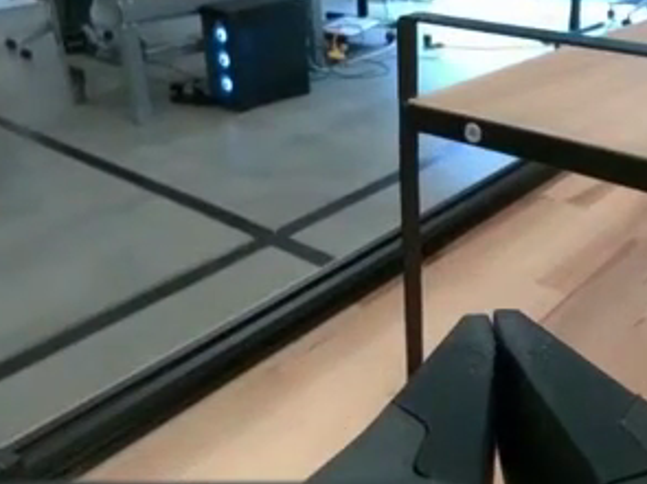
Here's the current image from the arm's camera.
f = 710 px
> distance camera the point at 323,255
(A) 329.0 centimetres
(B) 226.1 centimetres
(B) 226.1 centimetres
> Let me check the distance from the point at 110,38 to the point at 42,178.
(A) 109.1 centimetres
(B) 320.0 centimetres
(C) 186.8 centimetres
(A) 109.1 centimetres
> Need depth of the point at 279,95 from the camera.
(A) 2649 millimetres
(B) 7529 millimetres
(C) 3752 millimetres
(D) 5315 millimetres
(C) 3752 millimetres
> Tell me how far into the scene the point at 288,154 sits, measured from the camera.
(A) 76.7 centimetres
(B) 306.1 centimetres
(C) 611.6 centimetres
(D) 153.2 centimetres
(B) 306.1 centimetres
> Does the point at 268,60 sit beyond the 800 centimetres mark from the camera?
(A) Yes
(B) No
(B) No
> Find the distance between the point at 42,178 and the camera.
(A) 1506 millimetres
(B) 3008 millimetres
(B) 3008 millimetres
